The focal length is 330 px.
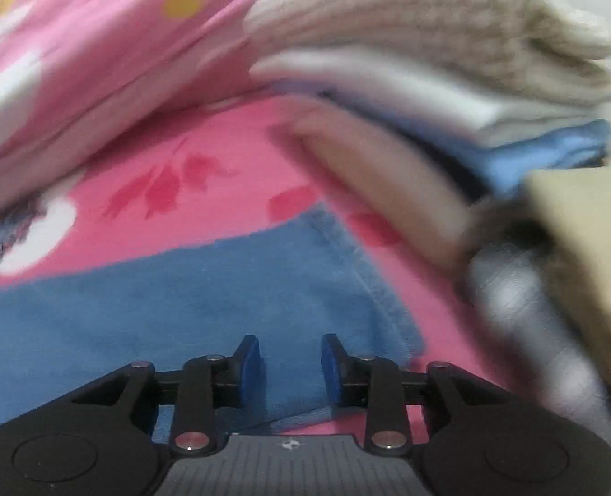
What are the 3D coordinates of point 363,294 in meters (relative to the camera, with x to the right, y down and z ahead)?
(0.032, 0.025, 0.183)

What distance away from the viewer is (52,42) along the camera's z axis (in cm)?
21.8

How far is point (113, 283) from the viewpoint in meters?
0.20

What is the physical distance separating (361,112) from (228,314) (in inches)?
5.97

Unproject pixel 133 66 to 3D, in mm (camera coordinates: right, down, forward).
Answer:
(-192, -210, 306)

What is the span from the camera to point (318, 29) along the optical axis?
200 millimetres

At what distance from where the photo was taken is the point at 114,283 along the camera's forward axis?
20.3cm

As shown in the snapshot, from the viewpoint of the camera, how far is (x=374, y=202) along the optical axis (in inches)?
10.35

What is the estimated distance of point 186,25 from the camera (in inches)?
12.81

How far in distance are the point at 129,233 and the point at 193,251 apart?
7.4 cm

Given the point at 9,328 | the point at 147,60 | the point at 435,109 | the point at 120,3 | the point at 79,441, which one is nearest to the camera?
the point at 79,441

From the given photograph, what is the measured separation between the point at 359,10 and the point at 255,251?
6.60 inches

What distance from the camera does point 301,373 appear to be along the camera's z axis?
0.517ft

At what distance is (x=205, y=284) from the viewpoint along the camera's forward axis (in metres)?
0.20

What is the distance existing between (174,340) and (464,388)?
0.15 m

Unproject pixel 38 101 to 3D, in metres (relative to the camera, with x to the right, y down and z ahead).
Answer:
(-0.266, -0.152, 0.234)

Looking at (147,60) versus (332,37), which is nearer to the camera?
(332,37)

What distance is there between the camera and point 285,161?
0.34m

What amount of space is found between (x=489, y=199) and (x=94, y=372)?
8.91 inches

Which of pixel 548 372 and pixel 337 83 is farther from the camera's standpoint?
pixel 337 83

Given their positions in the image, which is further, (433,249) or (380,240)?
(380,240)

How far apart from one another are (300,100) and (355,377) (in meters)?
0.26

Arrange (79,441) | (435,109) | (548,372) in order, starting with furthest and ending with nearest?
1. (435,109)
2. (548,372)
3. (79,441)
